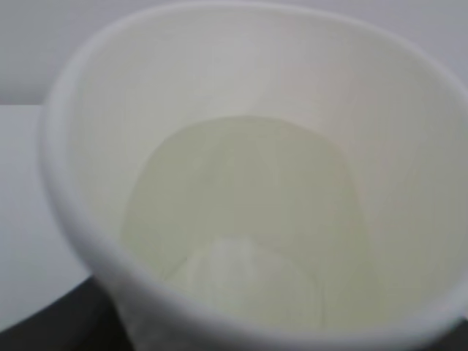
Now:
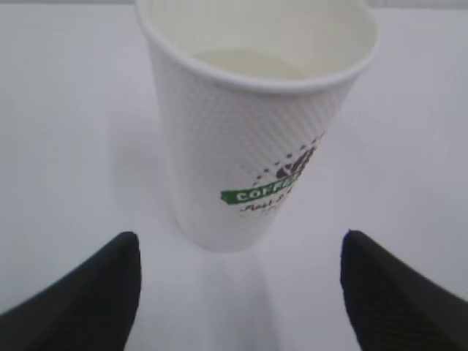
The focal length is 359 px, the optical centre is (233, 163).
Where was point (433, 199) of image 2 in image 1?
out of view
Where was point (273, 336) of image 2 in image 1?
out of view
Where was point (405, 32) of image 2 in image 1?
out of view
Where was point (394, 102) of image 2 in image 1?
out of view
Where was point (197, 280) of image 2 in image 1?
out of view
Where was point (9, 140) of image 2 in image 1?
[29, 294]
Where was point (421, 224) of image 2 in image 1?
out of view
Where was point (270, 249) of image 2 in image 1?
out of view
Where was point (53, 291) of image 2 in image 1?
on the gripper
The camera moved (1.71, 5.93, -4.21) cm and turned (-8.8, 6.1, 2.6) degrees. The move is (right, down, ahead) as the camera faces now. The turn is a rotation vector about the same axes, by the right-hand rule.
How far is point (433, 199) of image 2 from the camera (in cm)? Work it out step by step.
In image 1: out of view, so can't triangulate
Estimated depth ≈ 23.9 cm
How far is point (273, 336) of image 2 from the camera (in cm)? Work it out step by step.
In image 1: out of view, so can't triangulate
Estimated depth ≈ 16.8 cm
